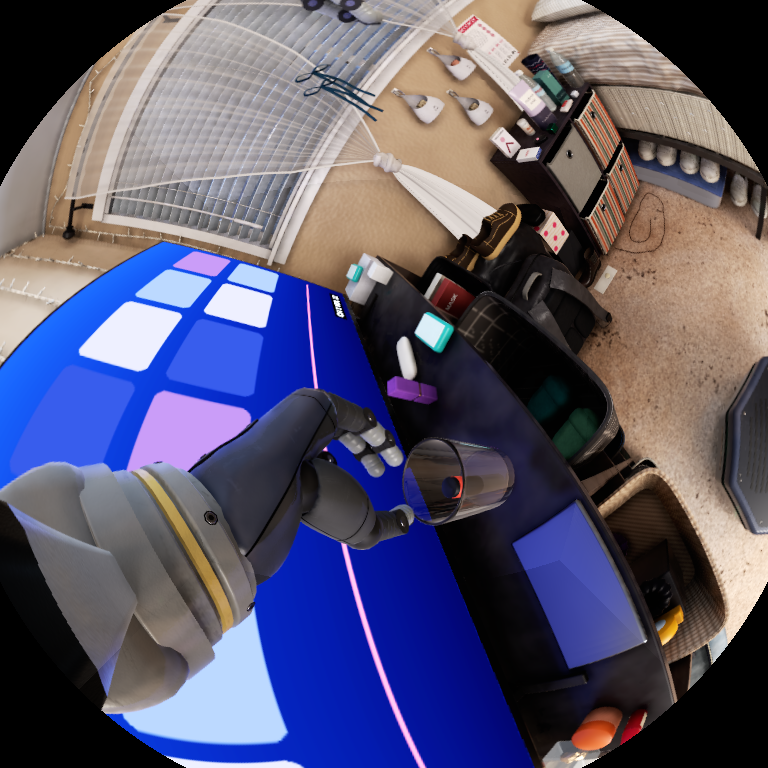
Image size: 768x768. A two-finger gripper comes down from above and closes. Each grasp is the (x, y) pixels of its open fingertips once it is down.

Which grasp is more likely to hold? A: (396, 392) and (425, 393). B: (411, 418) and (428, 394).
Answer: A

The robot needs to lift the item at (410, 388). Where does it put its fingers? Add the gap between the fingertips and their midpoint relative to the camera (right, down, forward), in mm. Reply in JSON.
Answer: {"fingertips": [[403, 403], [418, 379]], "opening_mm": 41, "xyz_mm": [36, 10, 350]}

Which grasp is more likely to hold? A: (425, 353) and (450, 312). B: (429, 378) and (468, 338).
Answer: A

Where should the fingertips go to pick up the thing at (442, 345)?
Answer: [[426, 351], [446, 314]]

